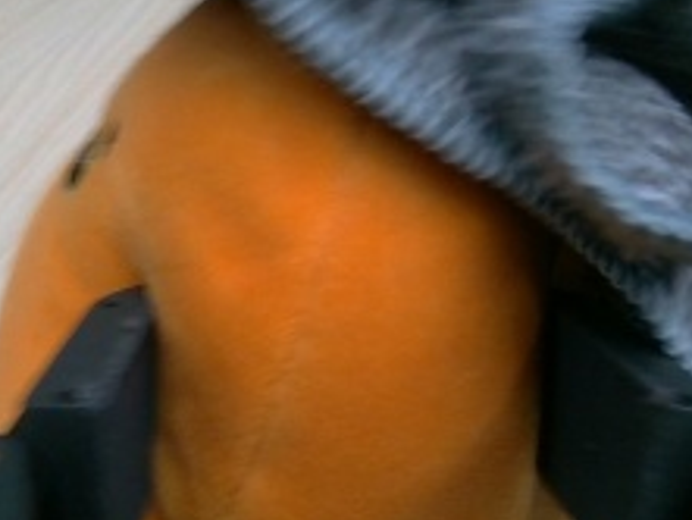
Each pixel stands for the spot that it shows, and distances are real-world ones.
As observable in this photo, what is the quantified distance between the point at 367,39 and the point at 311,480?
5.1 centimetres

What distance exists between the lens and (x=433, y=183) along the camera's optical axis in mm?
81

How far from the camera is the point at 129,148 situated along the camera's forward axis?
0.293 feet

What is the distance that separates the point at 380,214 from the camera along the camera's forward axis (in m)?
0.078

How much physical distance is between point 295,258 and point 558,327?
1.46 inches

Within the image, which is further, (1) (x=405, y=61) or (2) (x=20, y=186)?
(2) (x=20, y=186)

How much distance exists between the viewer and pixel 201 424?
81 mm

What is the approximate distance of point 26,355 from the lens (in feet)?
0.338

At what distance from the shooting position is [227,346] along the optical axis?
7.9 centimetres

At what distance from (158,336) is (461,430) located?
0.040 metres

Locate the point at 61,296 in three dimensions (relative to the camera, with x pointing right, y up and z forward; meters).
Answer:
(-0.043, -0.005, 0.099)

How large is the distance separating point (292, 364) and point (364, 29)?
0.039m

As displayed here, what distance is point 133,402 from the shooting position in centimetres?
7.7

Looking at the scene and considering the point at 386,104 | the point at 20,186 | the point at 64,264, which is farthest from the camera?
the point at 20,186

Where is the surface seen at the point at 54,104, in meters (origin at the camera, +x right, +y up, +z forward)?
(-0.148, 0.079, 0.335)

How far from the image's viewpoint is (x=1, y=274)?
0.246m

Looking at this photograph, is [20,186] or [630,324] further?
[20,186]

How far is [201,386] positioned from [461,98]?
0.045m

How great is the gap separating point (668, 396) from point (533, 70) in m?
0.038

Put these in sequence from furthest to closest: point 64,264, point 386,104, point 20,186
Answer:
1. point 20,186
2. point 64,264
3. point 386,104

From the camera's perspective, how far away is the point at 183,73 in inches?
3.46

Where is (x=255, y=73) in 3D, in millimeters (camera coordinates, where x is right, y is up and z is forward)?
(-11, 23, 84)

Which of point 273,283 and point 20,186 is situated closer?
point 273,283
